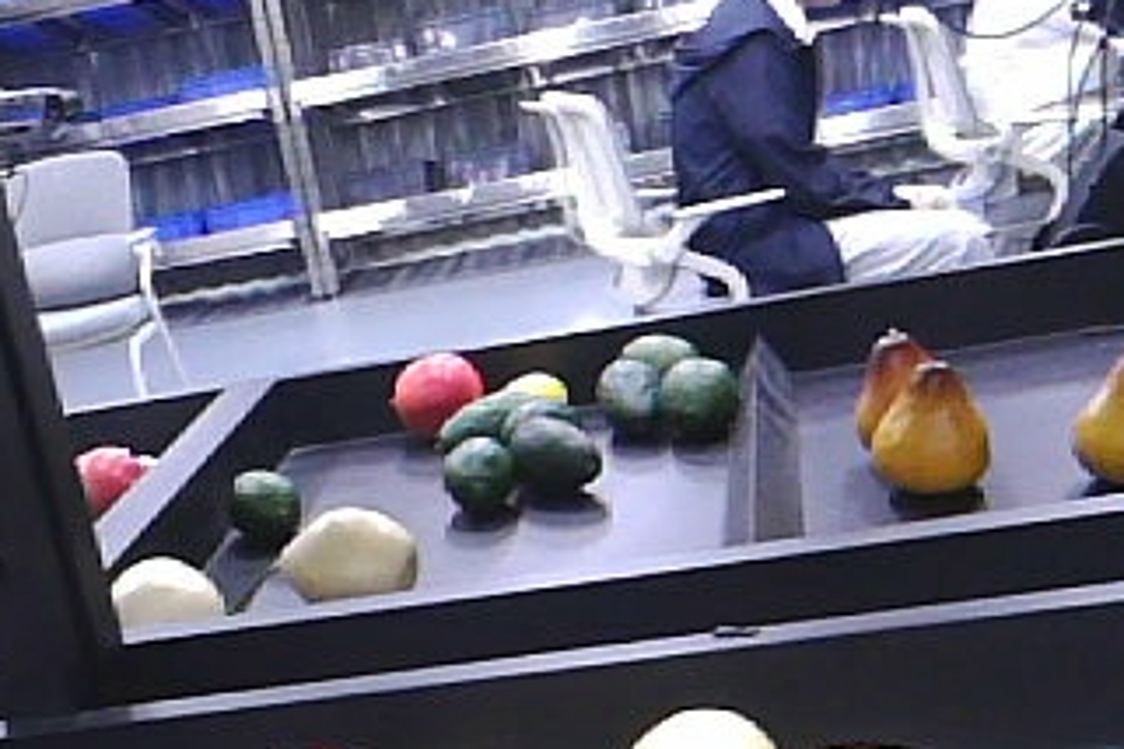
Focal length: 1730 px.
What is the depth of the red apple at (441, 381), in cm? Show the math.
Actual size ≈ 7.9 cm
Opposite edges: (401, 416), (467, 360)
Apparent size = √((467 − 401)² + (416 − 360)²) = 87 px
Depth = focal length × actual size ÷ apparent size = 1730 × 7.9 ÷ 87 = 157.1 cm
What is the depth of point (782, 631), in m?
0.810
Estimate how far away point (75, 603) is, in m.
0.913
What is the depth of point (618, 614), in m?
0.916
